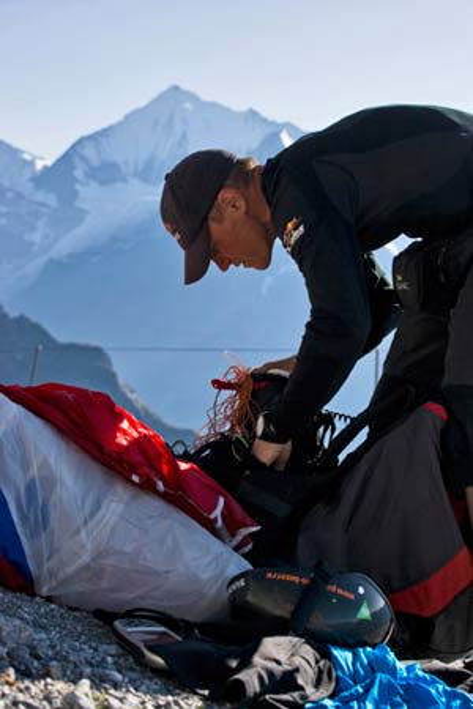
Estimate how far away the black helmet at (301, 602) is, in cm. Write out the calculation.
Opposite edges: (228, 603), (394, 613)
Actual span ≈ 37.6 cm
Apparent span = √((394 - 228)² + (613 - 603)²) = 166 px
Focal length ≈ 930 px
Distance from the camera = focal length · actual span / apparent span = 930 · 37.6 / 166 = 210.7 cm
